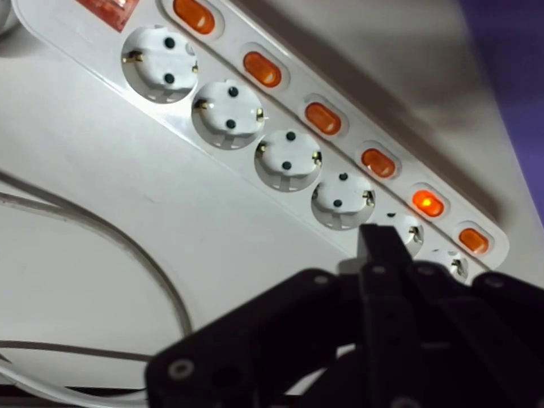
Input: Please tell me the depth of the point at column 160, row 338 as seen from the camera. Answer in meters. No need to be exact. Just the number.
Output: 0.36
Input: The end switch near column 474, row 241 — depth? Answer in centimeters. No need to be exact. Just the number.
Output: 26
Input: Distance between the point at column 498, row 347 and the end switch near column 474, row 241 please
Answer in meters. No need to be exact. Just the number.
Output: 0.19
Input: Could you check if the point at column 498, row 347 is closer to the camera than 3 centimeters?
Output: Nope
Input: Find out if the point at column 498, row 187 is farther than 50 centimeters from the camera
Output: Nope
